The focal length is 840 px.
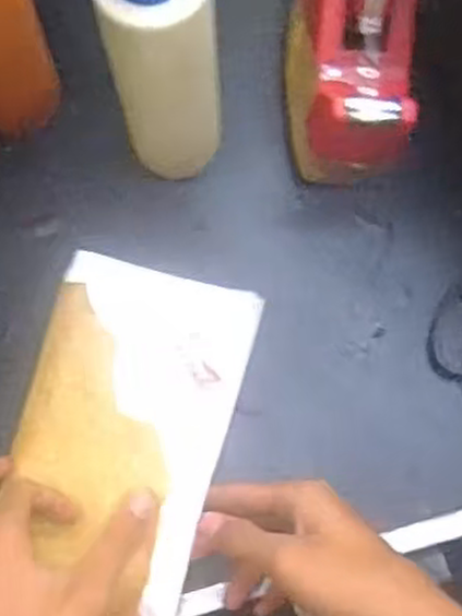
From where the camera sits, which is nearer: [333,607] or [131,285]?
[333,607]

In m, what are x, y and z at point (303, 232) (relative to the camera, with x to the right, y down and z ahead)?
(0.049, -0.049, 0.584)

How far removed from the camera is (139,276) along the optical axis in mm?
564

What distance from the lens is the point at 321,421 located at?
1.798 ft

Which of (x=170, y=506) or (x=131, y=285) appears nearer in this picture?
(x=170, y=506)

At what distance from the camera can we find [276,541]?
1.424ft

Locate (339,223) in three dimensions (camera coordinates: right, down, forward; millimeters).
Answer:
(73, -55, 582)

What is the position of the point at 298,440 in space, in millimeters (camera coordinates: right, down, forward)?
(44, 88, 546)

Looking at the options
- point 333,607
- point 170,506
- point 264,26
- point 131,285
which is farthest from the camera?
point 264,26

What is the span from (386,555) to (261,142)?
30.6 cm

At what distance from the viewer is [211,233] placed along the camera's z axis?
1.954 feet

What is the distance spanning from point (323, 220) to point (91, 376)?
0.19 meters

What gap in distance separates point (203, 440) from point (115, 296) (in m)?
0.11

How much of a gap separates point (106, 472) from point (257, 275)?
17.0 centimetres

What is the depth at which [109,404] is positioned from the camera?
1.741ft

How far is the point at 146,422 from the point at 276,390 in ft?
0.30

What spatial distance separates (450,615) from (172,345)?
0.24m

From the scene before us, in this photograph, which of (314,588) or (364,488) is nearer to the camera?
(314,588)

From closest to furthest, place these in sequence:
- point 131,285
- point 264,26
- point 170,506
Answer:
1. point 170,506
2. point 131,285
3. point 264,26

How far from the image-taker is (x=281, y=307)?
1.883 ft

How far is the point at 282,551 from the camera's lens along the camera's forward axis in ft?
1.39

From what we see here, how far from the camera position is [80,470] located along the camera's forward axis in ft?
1.68

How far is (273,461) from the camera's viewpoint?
0.54 meters
